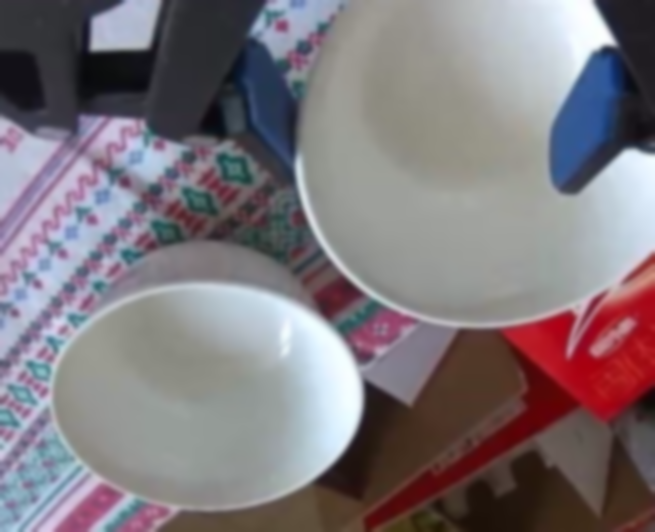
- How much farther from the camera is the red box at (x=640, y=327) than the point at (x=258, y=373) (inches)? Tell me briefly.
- Just about 9.9 inches.
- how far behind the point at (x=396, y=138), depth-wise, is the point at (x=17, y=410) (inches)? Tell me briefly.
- About 4.6 inches.
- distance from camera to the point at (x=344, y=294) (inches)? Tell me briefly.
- Looks like 10.7 inches.
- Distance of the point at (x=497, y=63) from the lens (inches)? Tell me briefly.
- Maybe 6.3 inches.
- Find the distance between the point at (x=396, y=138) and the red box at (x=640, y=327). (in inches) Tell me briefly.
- approx 17.4 inches
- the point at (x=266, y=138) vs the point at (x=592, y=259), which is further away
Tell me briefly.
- That's the point at (x=592, y=259).
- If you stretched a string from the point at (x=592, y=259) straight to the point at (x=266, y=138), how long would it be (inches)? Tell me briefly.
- Around 3.8 inches, point to point.
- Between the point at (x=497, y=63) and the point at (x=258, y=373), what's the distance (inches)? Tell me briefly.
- About 6.3 inches.
